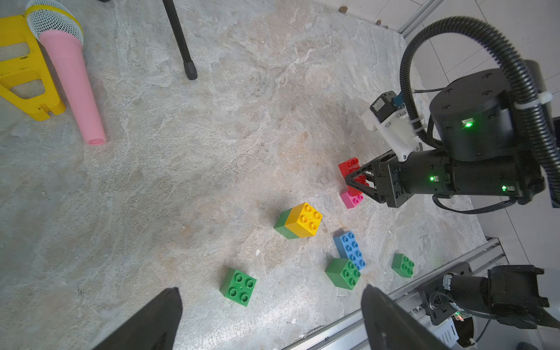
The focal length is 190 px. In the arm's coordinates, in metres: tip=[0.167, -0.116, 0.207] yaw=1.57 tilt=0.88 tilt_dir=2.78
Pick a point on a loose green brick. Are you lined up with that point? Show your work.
Loose green brick: pixel (238, 286)
Where the gripper would land, going straight down: (215, 270)
Gap right in the picture ≈ 0.025 m
Gap up in the picture ≈ -0.015 m
Picture right, in the arm's axes = (cos(yaw), sin(yaw)) = (cos(1.57), sin(1.57)) = (0.001, 1.000)
Picture up, in the arm's axes = (-sin(yaw), cos(yaw)) = (-1.000, 0.001)
Move = gap right · picture right + gap up · picture up = 0.025 · (0.001, 1.000) + (-0.015) · (-1.000, 0.001) = (0.015, 0.025) m
Target = tip + move = (0.167, -0.116) + (0.015, 0.025) = (0.182, -0.091) m
Length of the move = √(0.015² + 0.025²) = 0.029 m
Lined up (within 0.02 m)? 0.029 ≥ 0.02, so no
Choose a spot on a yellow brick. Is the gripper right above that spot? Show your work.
Yellow brick: pixel (304, 219)
Where the gripper would land, going straight down: (215, 270)
Gap right in the picture ≈ 0.098 m
Gap up in the picture ≈ 0.059 m
Picture right, in the arm's axes = (cos(yaw), sin(yaw)) = (cos(1.57), sin(1.57)) = (0.001, 1.000)
Picture up, in the arm's axes = (-sin(yaw), cos(yaw)) = (-1.000, 0.001)
Move = gap right · picture right + gap up · picture up = 0.098 · (0.001, 1.000) + 0.059 · (-1.000, 0.001) = (-0.059, 0.098) m
Target = tip + move = (0.167, -0.116) + (-0.059, 0.098) = (0.108, -0.018) m
Length of the move = √((-0.059)² + 0.098²) = 0.114 m
Lined up (within 0.02 m)? 0.114 ≥ 0.02, so no
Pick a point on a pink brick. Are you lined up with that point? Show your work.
Pink brick: pixel (351, 199)
Where the gripper would land, going straight down: (215, 270)
Gap right in the picture ≈ 0.241 m
Gap up in the picture ≈ 0.112 m
Picture right, in the arm's axes = (cos(yaw), sin(yaw)) = (cos(1.57), sin(1.57)) = (0.001, 1.000)
Picture up, in the arm's axes = (-sin(yaw), cos(yaw)) = (-1.000, 0.001)
Move = gap right · picture right + gap up · picture up = 0.241 · (0.001, 1.000) + 0.112 · (-1.000, 0.001) = (-0.112, 0.241) m
Target = tip + move = (0.167, -0.116) + (-0.112, 0.241) = (0.055, 0.125) m
Length of the move = √((-0.112)² + 0.241²) = 0.266 m
Lined up (within 0.02 m)? 0.266 ≥ 0.02, so no
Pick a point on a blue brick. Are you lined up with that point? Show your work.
Blue brick: pixel (350, 248)
Where the gripper would land, going straight down: (215, 270)
Gap right in the picture ≈ 0.223 m
Gap up in the picture ≈ 0.029 m
Picture right, in the arm's axes = (cos(yaw), sin(yaw)) = (cos(1.57), sin(1.57)) = (0.001, 1.000)
Picture up, in the arm's axes = (-sin(yaw), cos(yaw)) = (-1.000, 0.001)
Move = gap right · picture right + gap up · picture up = 0.223 · (0.001, 1.000) + 0.029 · (-1.000, 0.001) = (-0.029, 0.223) m
Target = tip + move = (0.167, -0.116) + (-0.029, 0.223) = (0.138, 0.107) m
Length of the move = √((-0.029)² + 0.223²) = 0.225 m
Lined up (within 0.02 m)? 0.225 ≥ 0.02, so no
